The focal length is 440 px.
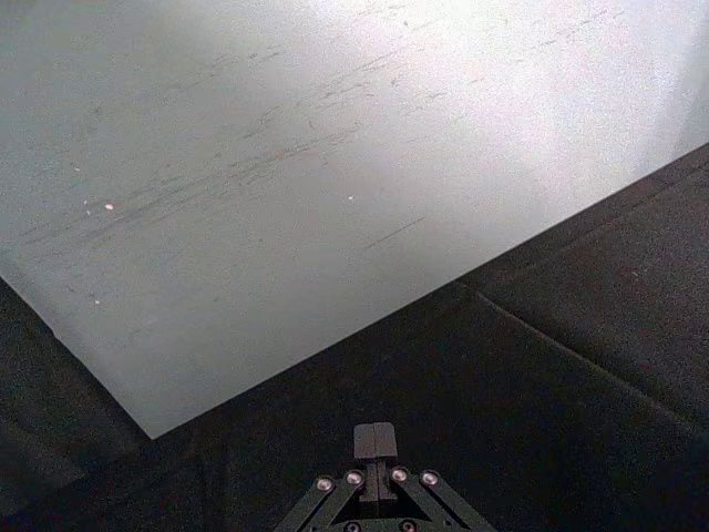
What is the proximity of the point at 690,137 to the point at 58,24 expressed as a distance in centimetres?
114.0

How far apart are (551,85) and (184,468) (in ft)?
2.591

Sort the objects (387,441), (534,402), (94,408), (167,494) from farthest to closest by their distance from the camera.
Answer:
(94,408) → (167,494) → (534,402) → (387,441)

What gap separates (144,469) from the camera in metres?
0.378

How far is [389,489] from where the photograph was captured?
0.508 ft

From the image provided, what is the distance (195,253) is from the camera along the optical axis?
24.65 inches

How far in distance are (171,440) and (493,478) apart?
287 mm

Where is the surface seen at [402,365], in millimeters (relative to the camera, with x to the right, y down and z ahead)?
(39, 90, 370)

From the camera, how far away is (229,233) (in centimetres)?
63.6

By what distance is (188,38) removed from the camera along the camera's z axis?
0.548 meters

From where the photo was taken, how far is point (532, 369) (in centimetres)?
31.8

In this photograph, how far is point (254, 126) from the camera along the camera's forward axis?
60.7 cm

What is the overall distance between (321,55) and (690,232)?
1.610 ft

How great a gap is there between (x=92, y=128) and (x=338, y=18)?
356mm

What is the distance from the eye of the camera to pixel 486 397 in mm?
313

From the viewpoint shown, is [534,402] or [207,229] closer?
[534,402]

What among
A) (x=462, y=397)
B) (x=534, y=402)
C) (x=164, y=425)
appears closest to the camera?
(x=534, y=402)

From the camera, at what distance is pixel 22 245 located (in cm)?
54.6

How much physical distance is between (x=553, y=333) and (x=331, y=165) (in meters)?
0.426

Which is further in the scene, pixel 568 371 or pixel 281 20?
pixel 281 20

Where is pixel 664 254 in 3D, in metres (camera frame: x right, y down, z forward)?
(0.258, -0.004, 0.362)

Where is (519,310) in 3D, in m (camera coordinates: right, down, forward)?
(0.139, 0.044, 0.371)

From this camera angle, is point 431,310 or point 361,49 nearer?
point 431,310
